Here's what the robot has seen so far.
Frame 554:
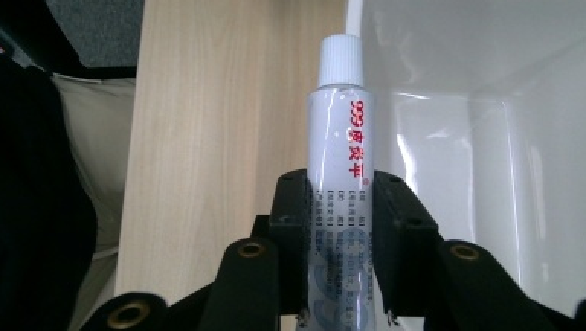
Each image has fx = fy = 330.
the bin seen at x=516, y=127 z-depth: 11.3 in
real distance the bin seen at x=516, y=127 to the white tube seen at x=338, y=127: 10.9 in
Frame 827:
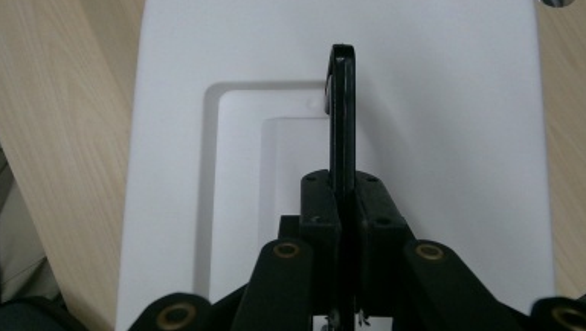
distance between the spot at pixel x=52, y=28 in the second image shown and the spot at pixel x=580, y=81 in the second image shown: 19.1 in
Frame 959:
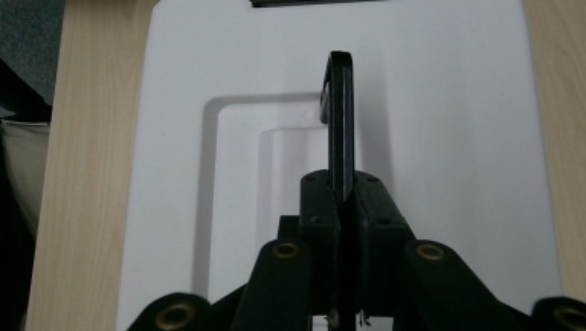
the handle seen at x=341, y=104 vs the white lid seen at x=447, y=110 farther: the white lid
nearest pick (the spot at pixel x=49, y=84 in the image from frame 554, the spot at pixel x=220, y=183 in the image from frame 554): the spot at pixel x=220, y=183 in the image from frame 554
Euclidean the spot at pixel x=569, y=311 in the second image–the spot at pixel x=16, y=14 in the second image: 16.4 in
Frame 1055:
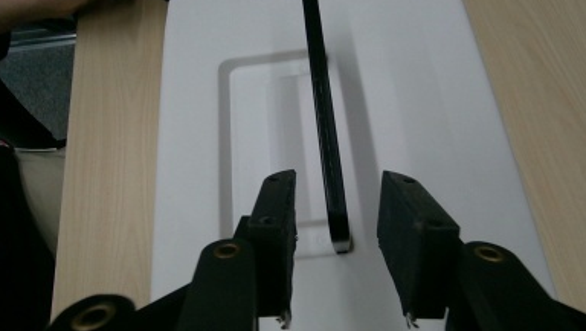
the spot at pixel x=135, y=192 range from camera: 12.6 in
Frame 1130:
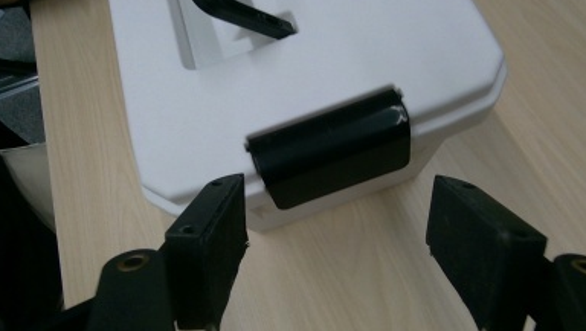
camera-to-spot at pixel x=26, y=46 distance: 52.7 in
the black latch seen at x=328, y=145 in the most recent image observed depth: 5.5 in
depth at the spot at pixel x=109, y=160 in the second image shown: 11.0 in
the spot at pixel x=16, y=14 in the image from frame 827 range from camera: 12.0 in
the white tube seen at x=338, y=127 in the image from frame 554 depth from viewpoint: 3.3 in
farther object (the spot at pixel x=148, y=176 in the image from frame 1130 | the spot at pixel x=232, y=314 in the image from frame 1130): the spot at pixel x=232, y=314 in the image from frame 1130
